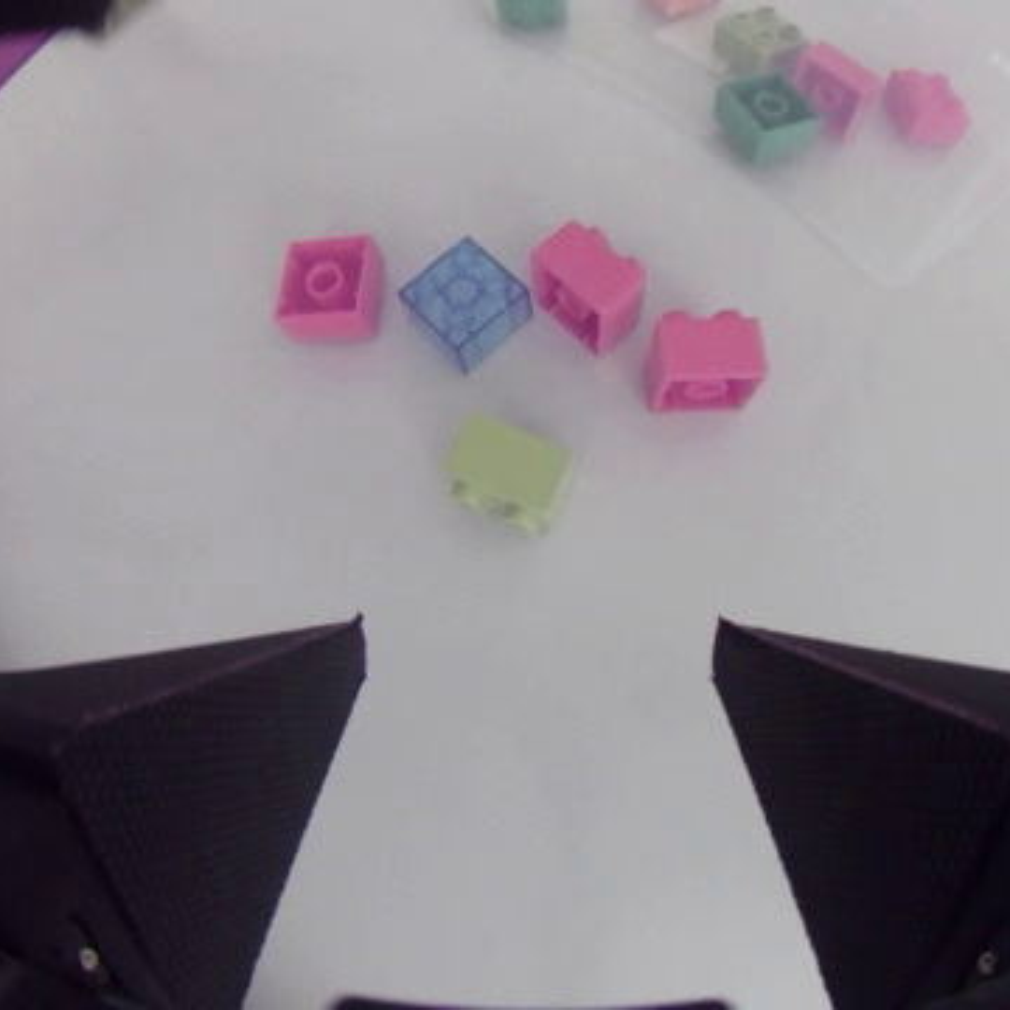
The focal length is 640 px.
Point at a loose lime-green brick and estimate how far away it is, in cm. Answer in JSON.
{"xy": [512, 469], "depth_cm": 17.1}
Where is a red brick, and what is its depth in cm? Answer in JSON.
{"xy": [705, 357], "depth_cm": 17.6}
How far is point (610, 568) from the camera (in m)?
0.195
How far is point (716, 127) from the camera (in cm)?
23.2
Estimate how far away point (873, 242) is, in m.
0.217
